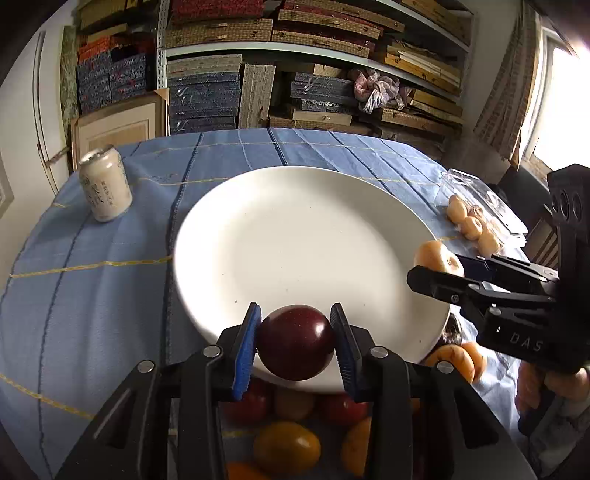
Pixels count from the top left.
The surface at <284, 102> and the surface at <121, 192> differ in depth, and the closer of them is the surface at <121, 192>.
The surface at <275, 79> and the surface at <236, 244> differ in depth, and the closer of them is the surface at <236, 244>.
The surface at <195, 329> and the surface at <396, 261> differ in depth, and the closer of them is the surface at <195, 329>.
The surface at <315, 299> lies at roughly 0.19m from the camera.
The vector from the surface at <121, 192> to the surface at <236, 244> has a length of 0.18m.
